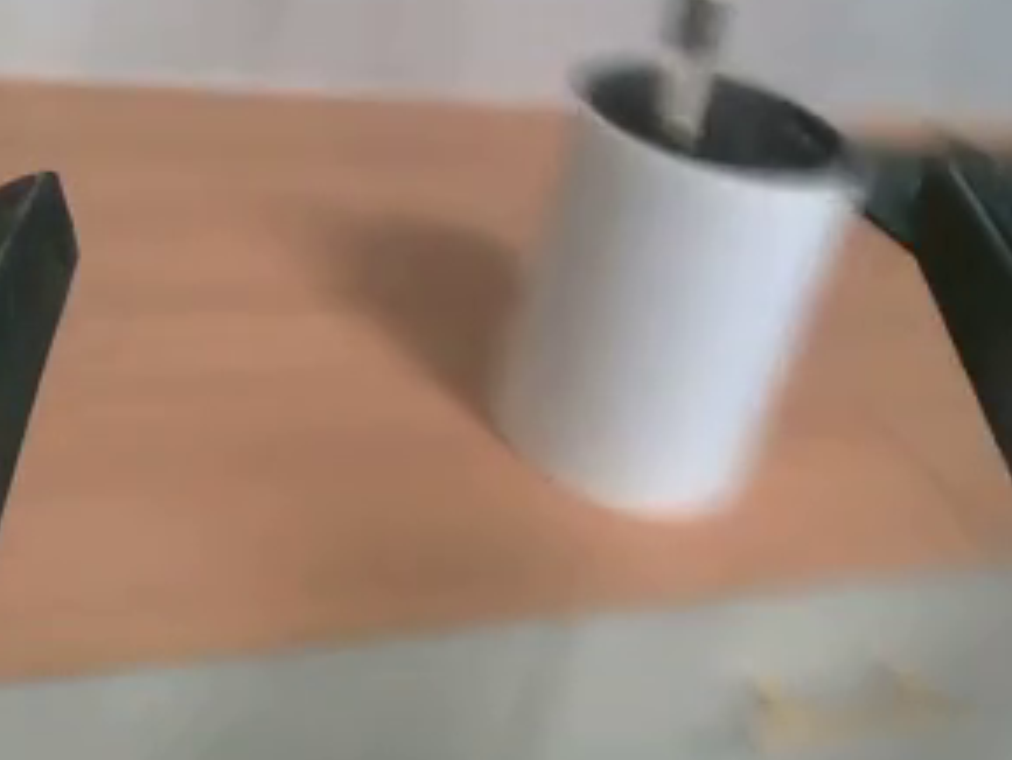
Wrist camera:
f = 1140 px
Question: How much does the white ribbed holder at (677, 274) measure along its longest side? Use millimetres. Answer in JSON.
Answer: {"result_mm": 228}

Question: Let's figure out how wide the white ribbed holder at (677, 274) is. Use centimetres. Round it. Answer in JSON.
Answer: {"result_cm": 15}

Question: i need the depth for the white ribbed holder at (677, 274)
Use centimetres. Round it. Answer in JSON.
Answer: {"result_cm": 54}

